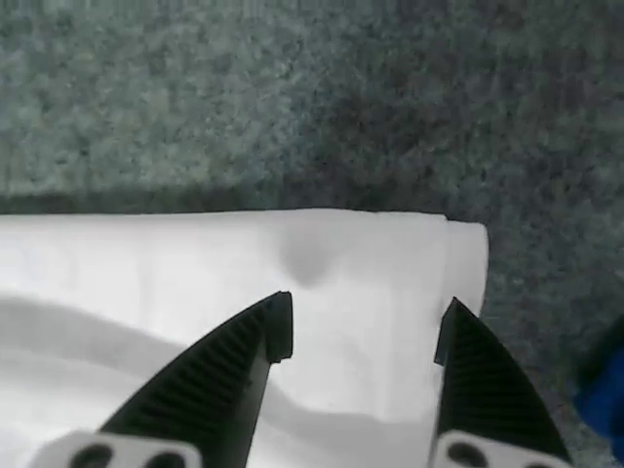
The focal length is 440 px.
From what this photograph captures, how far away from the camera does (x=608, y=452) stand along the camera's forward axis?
17.8 centimetres

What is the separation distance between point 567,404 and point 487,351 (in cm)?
9.5

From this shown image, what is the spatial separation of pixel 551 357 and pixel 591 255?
4.0cm

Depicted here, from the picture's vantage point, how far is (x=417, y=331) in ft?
0.516

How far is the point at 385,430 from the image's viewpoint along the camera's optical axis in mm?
174

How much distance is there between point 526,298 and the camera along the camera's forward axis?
0.497ft

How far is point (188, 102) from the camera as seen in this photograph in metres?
0.133

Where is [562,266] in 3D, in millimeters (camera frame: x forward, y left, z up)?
(147, -80, -11)

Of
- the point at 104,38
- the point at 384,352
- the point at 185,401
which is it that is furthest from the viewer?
the point at 384,352

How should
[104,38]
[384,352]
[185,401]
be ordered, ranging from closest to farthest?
[185,401] < [104,38] < [384,352]

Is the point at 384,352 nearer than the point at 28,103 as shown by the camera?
No

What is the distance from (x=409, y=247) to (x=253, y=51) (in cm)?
7.7

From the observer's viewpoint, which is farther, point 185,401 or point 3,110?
point 3,110

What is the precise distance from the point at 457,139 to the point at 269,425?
12.6cm

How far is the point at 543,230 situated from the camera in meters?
0.143

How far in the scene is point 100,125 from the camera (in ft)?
0.448

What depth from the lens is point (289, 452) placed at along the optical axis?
6.90 inches

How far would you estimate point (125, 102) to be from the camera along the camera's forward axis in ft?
0.439

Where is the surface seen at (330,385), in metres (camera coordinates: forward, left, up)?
(0.167, -0.003, -0.057)

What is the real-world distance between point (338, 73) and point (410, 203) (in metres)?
0.046

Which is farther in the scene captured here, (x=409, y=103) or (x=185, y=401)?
(x=409, y=103)

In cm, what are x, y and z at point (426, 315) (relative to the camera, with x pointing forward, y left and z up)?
(15.4, -3.7, -2.8)

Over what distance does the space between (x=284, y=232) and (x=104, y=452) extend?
85mm
